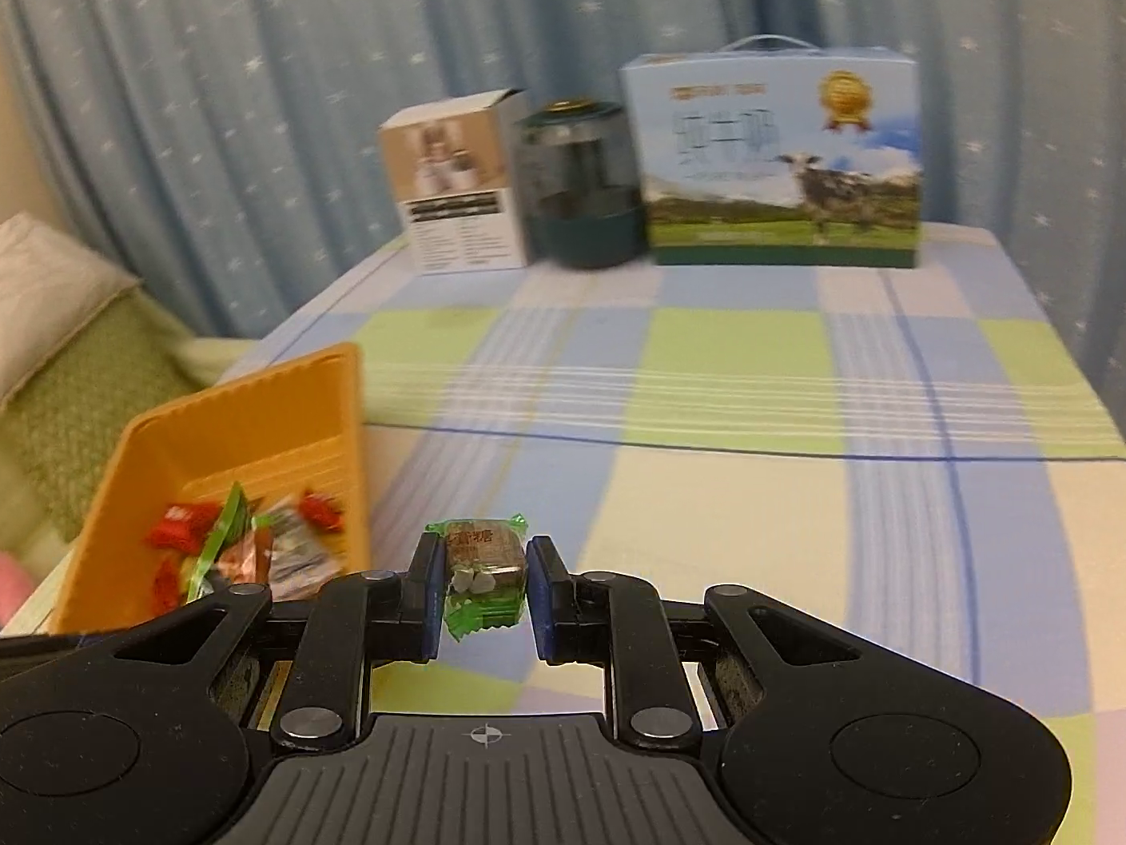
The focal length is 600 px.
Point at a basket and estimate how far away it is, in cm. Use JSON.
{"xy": [296, 404], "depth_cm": 45.5}
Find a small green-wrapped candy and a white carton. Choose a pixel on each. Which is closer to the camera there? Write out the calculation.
Small green-wrapped candy: at (483, 562), depth ≈ 13.7 cm
White carton: at (455, 189), depth ≈ 61.0 cm
Depths: 13.7 < 61.0
Closer to the camera: small green-wrapped candy
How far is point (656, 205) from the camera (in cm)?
53.9
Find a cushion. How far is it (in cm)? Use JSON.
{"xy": [8, 300], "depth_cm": 87.1}
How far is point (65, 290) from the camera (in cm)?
95.4
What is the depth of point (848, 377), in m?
0.37
